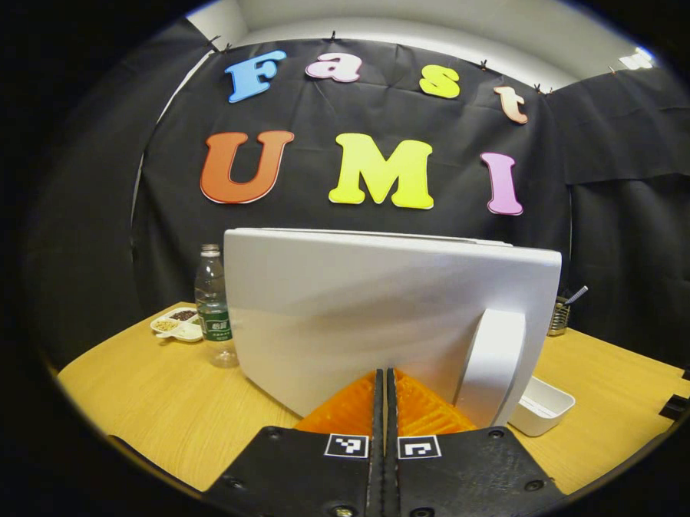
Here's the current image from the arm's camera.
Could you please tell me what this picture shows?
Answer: A wide-angle view from a gripper shows a large silver-white panel with a handle in front of it, on a wooden table with a few small items, and colourful letters on a black curtain behind.
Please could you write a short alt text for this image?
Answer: A gripper faces a large silver-white panel on a wooden table, with colourful letters on a black backdrop.
Depth of the spot at pixel column 398, row 101 from the viewer (centimetres)?
Answer: 72.6 cm.
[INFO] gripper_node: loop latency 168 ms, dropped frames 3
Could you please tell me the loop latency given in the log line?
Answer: 168 ms
How far off is the white microwave door near column 366, row 307 from whoever took this picture (centimetres)?
Answer: 14.6 cm.
Estimate depth: the utensil holder near column 559, row 314. [centimetres]
Answer: 39.6 cm.
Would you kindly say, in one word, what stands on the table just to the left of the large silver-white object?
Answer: Bottle
Need to know if the spot at pixel column 403, row 426 is further from the camera than the spot at pixel column 499, row 165.
Answer: No.
